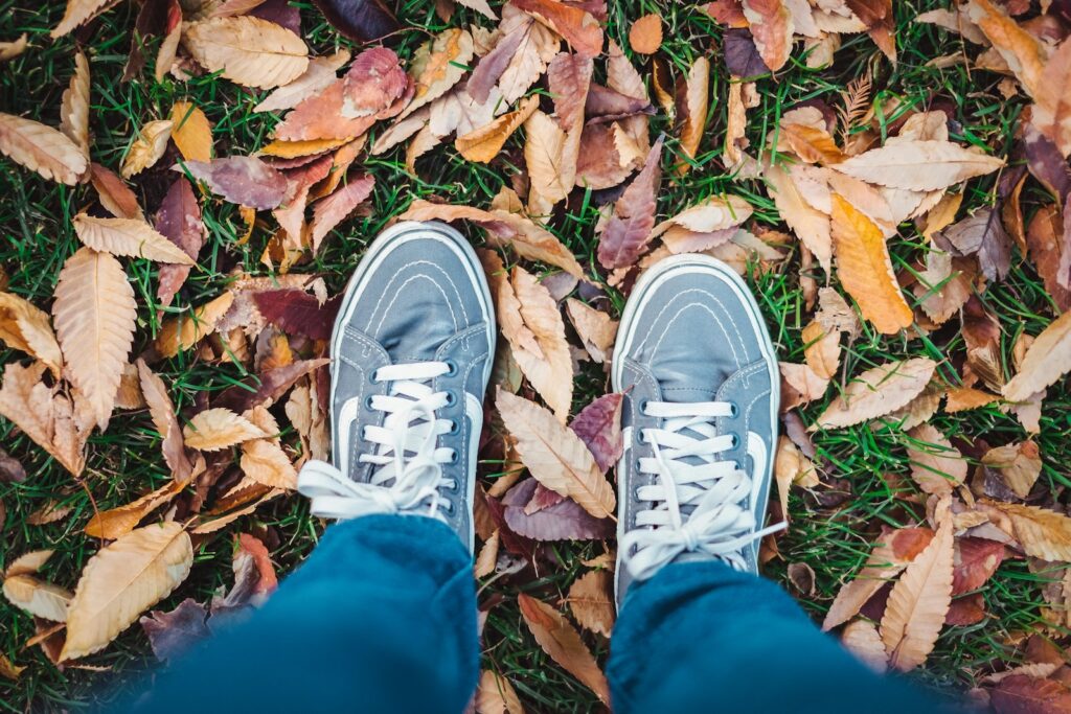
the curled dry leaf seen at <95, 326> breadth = 5 cm
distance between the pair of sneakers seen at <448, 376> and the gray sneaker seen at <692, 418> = 17 cm
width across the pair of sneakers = 30 cm
